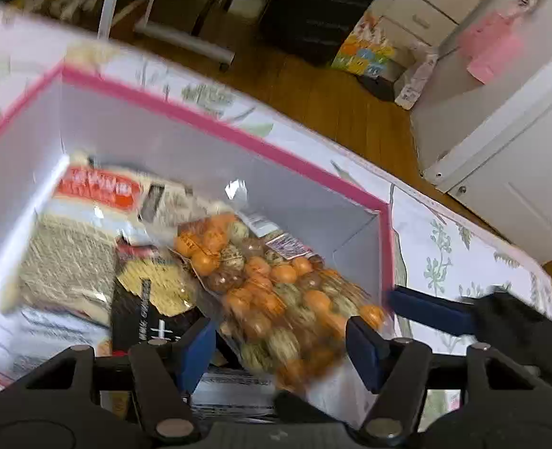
Measured from the camera, the pink-rimmed box at (x=223, y=129) is 245 millimetres away.
Measured from the camera, the red-labelled pack at (x=96, y=191) is 249 millimetres away.
Measured from the camera, the black pack at (x=149, y=324) is 199 millimetres away.
Measured from the camera, the surface at (x=30, y=56) is 325 millimetres away.
Measured from the camera, the surface at (x=21, y=76) is 306 millimetres away.
